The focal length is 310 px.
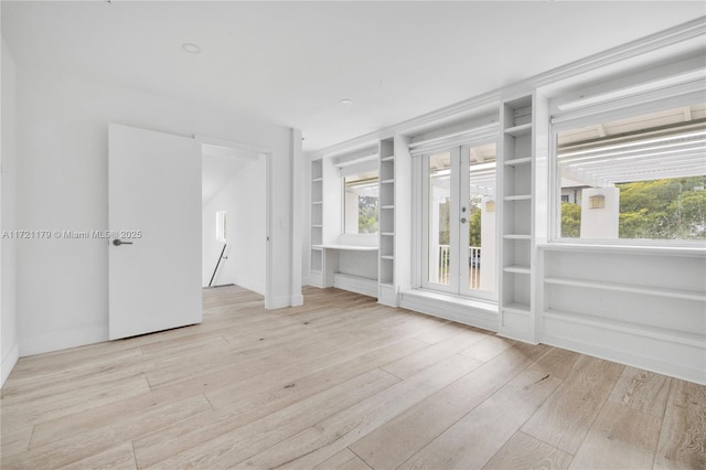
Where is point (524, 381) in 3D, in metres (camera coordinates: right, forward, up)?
(1.23, 2.25, -1.05)

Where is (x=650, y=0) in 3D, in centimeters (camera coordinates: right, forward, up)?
(180, 189, 142)

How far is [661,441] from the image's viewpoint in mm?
1633

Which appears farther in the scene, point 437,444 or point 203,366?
point 203,366

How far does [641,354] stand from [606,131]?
1.97 m

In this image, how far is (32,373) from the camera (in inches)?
91.8

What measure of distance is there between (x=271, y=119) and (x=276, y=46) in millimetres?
1650

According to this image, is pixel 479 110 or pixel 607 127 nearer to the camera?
pixel 607 127

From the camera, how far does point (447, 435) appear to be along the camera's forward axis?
1657 millimetres

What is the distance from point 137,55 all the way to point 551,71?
11.3 ft

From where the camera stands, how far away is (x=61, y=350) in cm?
277

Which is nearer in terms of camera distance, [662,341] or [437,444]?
[437,444]

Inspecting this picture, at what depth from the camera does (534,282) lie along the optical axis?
2963 mm

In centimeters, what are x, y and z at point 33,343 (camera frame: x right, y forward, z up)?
(-274, 268, -93)

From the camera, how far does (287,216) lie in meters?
4.36

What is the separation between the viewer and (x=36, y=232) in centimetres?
271

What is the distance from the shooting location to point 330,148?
5418mm

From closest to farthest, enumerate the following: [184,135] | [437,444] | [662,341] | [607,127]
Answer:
[437,444]
[662,341]
[607,127]
[184,135]

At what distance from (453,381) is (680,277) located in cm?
201

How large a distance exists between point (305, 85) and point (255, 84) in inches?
18.6

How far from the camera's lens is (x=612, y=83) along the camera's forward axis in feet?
8.87

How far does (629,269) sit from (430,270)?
2.16 metres

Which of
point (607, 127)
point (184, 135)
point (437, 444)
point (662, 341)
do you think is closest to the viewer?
point (437, 444)
